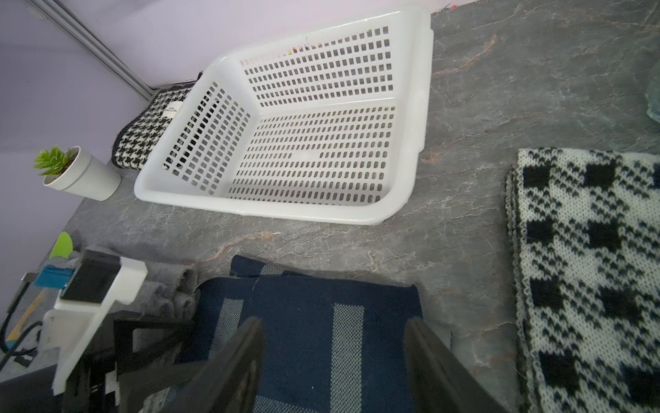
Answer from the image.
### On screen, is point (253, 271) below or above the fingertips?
Above.

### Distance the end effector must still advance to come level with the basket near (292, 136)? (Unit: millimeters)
324 millimeters.

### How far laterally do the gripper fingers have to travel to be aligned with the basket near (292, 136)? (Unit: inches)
Left by 2.6 inches.

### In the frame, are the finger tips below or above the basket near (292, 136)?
Below.

